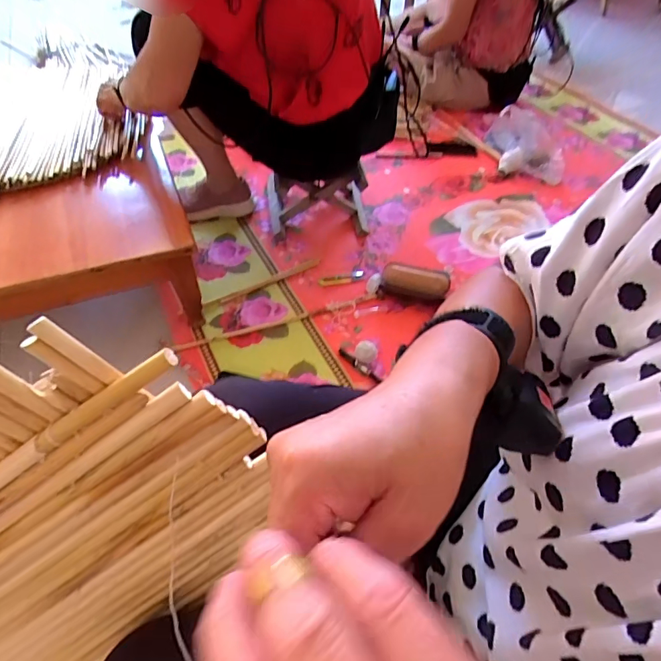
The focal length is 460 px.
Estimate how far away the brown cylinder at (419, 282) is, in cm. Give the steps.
Edge pixels: (379, 275), (450, 288)
True size across the view ≈ 16.6 cm
Size in the image = √((450 - 379)² + (288 - 275)²) = 72 px
Depth = focal length · true size / size in the image = 460 · 16.6 / 72 = 106.1 cm
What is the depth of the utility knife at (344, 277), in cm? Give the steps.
Edge pixels: (319, 284), (365, 274)
True size across the view ≈ 11.6 cm
Size in the image = √((365 - 319)² + (284 - 274)²) = 47 px
Depth = focal length · true size / size in the image = 460 · 11.6 / 47 = 113.5 cm
